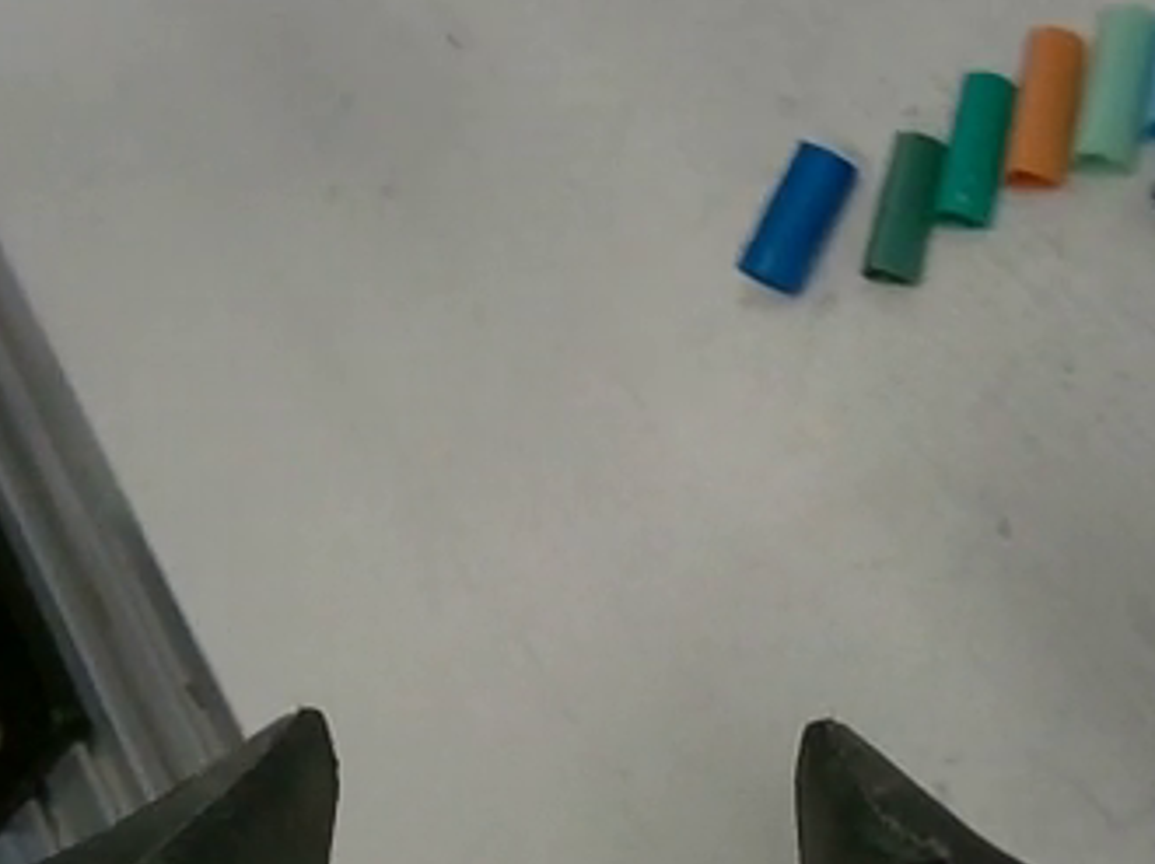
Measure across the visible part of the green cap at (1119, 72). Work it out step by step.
Physical size: about 3.3 cm
Opposite edges: (1102, 169), (1132, 4)
Size in the image = sqrt((1132 - 1102)^2 + (169 - 4)^2) = 168 px
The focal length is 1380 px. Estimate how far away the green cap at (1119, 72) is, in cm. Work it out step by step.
Distance from the camera = focal length * physical size / size in the image = 1380 * 3.3 / 168 = 27.1 cm
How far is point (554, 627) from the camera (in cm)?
34.0
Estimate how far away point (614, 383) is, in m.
0.34
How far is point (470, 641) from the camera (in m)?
0.35
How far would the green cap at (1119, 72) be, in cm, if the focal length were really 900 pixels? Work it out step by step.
Distance from the camera = focal length * physical size / size in the image = 900 * 3.3 / 168 = 17.7 cm
